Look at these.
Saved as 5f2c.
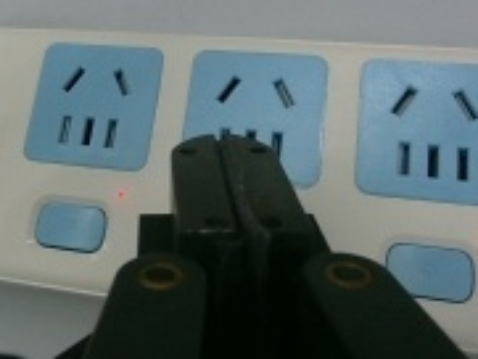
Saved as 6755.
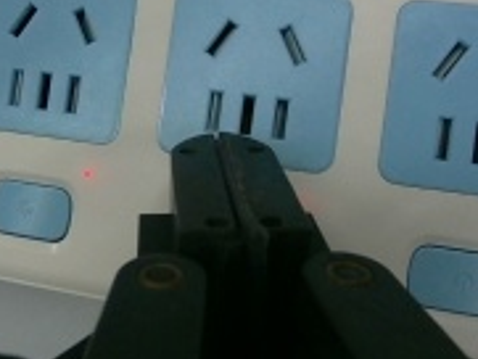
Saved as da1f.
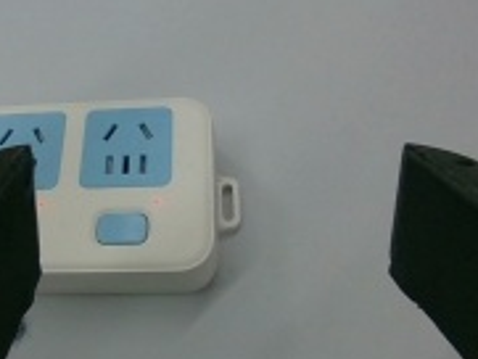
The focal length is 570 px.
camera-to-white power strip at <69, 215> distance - 8 inches
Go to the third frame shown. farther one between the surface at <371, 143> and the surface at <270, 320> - the surface at <371, 143>
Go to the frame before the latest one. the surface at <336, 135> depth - 4 inches
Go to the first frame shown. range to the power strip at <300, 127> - 6 inches
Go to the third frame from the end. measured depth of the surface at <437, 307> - 5 inches
